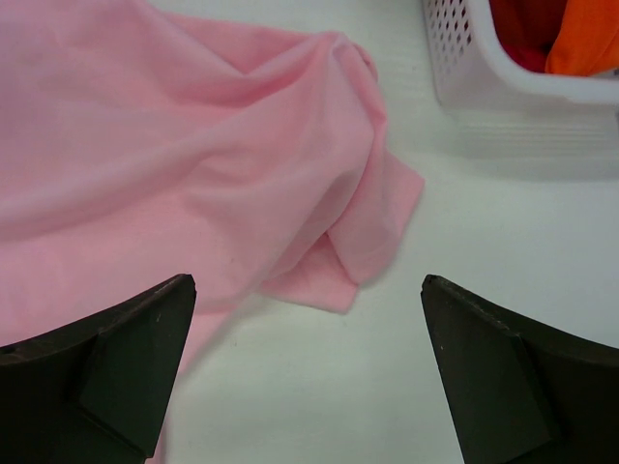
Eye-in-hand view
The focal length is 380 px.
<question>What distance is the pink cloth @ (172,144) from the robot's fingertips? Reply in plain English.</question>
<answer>Something like 0.171 m.</answer>
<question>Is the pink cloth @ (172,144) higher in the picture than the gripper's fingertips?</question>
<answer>Yes.</answer>
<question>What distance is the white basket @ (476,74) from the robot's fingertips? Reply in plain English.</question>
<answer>Something like 0.204 m.</answer>
